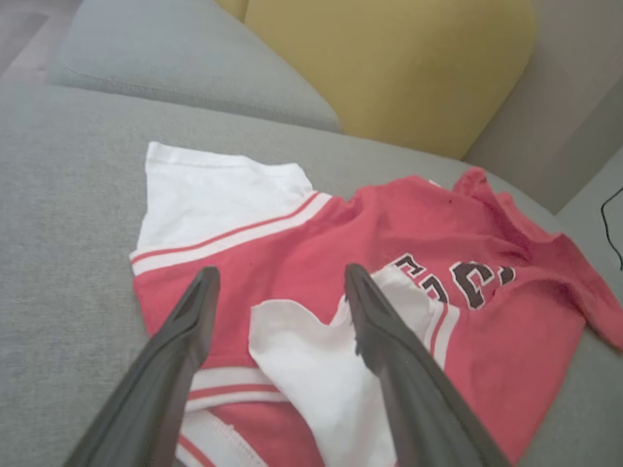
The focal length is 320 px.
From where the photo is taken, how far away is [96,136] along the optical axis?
0.247 m

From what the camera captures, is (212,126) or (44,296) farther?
(212,126)

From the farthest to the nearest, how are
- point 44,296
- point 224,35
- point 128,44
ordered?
1. point 224,35
2. point 128,44
3. point 44,296

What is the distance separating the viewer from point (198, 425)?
12.9cm

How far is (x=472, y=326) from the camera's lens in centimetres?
22.5

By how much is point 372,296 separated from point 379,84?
27.54 inches

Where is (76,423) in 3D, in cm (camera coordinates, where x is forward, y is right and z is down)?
(11.1, -9.2, 7.5)

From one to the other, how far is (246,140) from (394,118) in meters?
0.453

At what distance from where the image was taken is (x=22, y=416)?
104 mm

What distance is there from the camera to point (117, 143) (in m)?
0.250

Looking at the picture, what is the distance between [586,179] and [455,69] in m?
0.481

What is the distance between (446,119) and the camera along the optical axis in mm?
727

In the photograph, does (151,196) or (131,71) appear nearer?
(151,196)

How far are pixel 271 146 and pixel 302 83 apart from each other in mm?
485

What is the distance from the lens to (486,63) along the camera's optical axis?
0.668 m

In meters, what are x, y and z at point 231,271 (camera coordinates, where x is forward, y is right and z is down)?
(0.173, -0.045, 0.021)

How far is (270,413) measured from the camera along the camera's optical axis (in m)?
0.141

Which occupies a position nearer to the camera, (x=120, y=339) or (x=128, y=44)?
(x=120, y=339)

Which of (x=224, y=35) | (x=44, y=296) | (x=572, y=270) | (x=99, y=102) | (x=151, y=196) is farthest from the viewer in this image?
(x=224, y=35)

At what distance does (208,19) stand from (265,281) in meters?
1.087

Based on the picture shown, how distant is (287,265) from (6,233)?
16.0cm

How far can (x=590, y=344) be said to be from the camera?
1.016 ft

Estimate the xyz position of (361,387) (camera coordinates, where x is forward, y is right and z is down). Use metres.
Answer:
(0.147, 0.023, 0.072)
